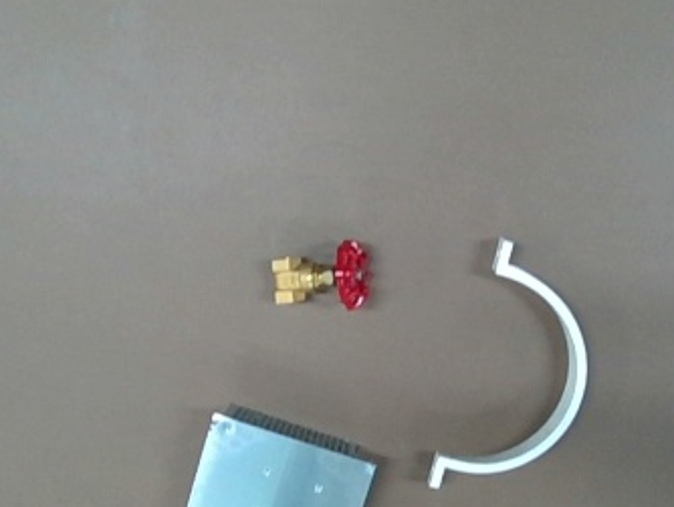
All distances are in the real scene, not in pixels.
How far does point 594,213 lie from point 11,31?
1.548 feet

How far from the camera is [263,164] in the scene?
2.001 ft

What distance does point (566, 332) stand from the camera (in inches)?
23.00

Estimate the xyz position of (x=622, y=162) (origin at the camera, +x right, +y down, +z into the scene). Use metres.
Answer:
(0.214, -0.067, 0.595)

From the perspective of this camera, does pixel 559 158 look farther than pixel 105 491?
No

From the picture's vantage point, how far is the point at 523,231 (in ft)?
1.976

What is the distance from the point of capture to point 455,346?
0.611 meters

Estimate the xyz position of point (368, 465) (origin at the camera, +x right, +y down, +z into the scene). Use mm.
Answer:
(23, 160, 583)

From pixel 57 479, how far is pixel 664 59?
1.906 ft

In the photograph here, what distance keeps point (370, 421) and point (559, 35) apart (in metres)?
0.327

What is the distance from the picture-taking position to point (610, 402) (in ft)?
1.993

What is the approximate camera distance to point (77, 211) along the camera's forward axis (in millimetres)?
621

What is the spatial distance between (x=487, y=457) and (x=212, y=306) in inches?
9.68

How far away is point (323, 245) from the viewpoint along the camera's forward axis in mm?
612

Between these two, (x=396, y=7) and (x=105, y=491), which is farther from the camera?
(x=105, y=491)

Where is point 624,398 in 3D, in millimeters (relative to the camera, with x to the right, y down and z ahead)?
(223, 113, 607)

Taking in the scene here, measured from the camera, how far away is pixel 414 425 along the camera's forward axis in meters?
0.618

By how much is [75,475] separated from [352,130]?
362mm

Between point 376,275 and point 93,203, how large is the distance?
0.757 feet

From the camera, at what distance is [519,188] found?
1.970ft
